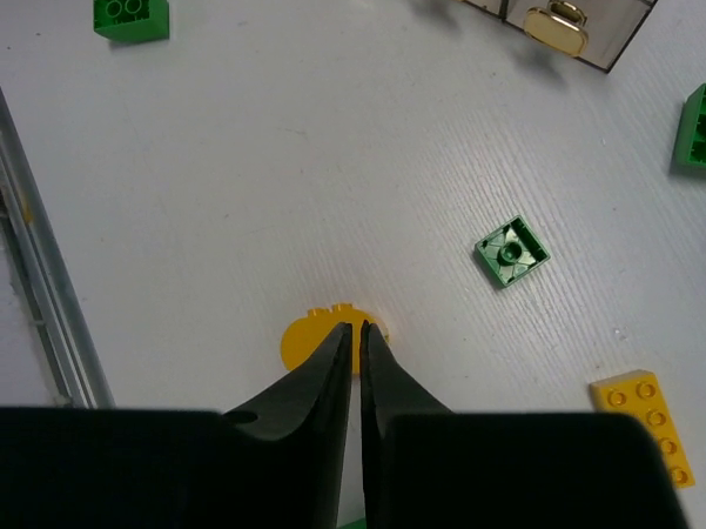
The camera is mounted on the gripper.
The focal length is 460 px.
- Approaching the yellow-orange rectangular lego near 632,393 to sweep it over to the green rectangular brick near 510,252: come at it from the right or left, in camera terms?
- Right
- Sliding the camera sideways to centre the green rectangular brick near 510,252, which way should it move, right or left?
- Right
